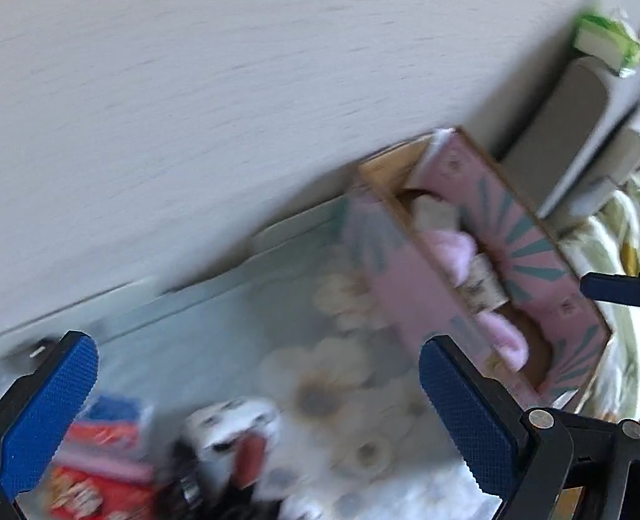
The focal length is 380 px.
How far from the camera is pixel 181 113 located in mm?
181

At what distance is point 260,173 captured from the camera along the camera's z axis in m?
0.271

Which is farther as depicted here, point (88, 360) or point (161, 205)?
point (161, 205)

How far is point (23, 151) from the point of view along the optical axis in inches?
5.20

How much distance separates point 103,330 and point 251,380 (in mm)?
148

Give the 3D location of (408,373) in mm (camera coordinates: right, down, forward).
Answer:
(90, 111, 359)

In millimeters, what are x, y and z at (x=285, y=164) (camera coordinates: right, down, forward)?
(-25, -72, 281)

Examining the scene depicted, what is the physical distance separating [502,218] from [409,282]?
0.163m

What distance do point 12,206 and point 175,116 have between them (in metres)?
0.102

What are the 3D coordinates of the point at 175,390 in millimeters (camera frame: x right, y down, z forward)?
(-128, 121, 316)

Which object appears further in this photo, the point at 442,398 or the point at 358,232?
the point at 358,232

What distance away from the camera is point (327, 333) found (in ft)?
1.240

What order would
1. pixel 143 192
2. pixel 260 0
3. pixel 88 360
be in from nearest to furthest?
pixel 88 360 < pixel 260 0 < pixel 143 192

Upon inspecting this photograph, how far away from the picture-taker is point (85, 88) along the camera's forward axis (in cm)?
13.1

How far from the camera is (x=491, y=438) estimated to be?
7.2cm

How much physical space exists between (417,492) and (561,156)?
0.520m

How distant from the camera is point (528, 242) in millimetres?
402

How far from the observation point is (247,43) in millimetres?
166

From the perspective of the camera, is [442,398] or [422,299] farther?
[422,299]

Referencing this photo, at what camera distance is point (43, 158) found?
144mm

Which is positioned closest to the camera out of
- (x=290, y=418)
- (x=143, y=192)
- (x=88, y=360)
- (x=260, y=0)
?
(x=88, y=360)

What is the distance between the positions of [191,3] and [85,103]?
6.6cm

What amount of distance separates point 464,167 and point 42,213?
43.0cm
